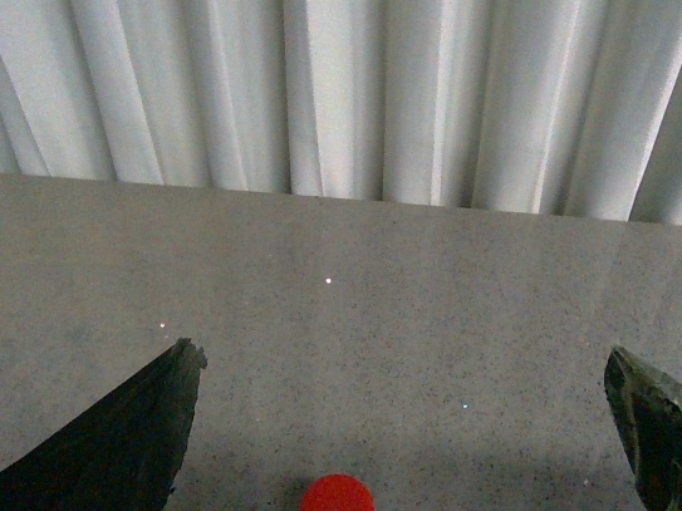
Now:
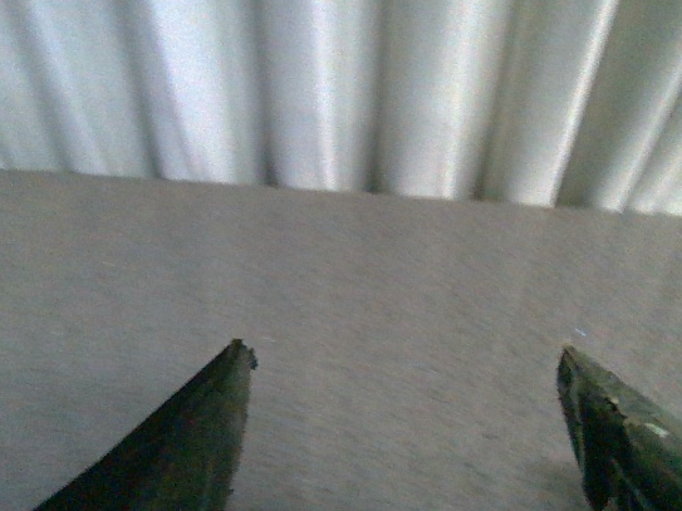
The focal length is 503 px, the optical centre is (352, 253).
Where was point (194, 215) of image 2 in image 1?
[328, 225]
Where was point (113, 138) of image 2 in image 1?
[257, 165]
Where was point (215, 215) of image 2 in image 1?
[346, 225]
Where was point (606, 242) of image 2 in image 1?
[679, 250]
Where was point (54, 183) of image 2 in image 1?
[209, 201]
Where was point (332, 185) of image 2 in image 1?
[436, 203]
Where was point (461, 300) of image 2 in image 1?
[562, 290]
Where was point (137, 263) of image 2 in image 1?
[295, 258]
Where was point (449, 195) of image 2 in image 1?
[536, 212]
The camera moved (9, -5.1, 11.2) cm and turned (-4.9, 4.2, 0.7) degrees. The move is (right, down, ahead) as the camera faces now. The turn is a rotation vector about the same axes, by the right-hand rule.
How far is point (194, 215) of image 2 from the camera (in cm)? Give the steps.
Same point in image 1: (328, 225)
Lens distortion: small
With the camera's turn undone = (328, 225) rotated by (4.9, -4.2, -0.7) degrees = (290, 182)
Shift in x = 290 - 194 = 96 px
Pixels from centre = 290 - 352 = -62 px
Depth = (focal length * move right - pixels from centre * move ahead) / shift = (503 * 9 - (-62) * 11.2) / 96 = (4527 - (-694.4)) / 96 = 5221.4 / 96 = 54.4 cm
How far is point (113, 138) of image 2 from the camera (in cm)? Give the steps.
Same point in image 1: (257, 165)
Lens distortion: small
With the camera's turn undone = (257, 165) rotated by (4.9, -4.2, -0.7) degrees = (215, 119)
Shift in x = 215 - 113 = 102 px
Pixels from centre = 215 - 352 = -137 px
Depth = (focal length * move right - pixels from centre * move ahead) / shift = (503 * 9 - (-137) * 11.2) / 102 = (4527 - (-1534.4)) / 102 = 6061.4 / 102 = 59.4 cm
